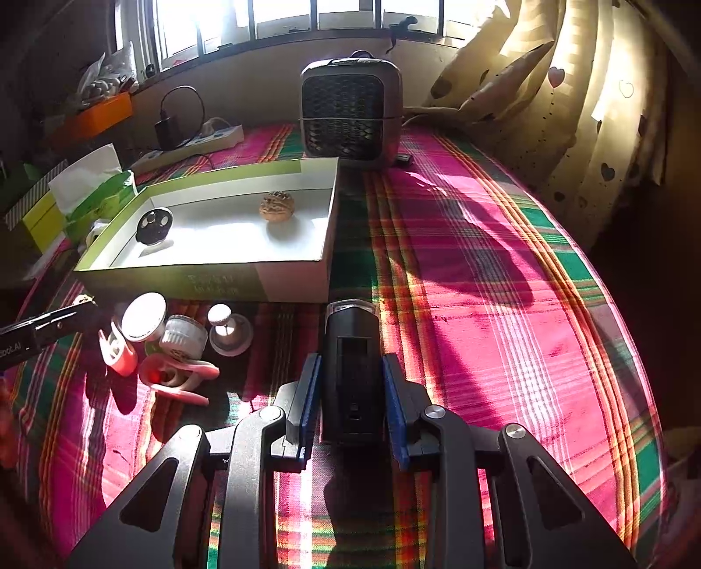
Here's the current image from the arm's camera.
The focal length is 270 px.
1. Depth reading at the spot at pixel x=289, y=474? Measure in cm. Round it.
10
2. Depth reading at the spot at pixel x=277, y=164? Measure in cm. Round it.
23
3. Depth reading at the spot at pixel x=198, y=393? Measure in cm. Round it.
13
4. Depth reading at the spot at pixel x=393, y=162? Measure in cm. Round it.
27
5. Depth reading at the spot at pixel x=223, y=347? Measure in cm. Round it.
13
6. Depth reading at the spot at pixel x=303, y=121? Measure in cm. Round it.
26
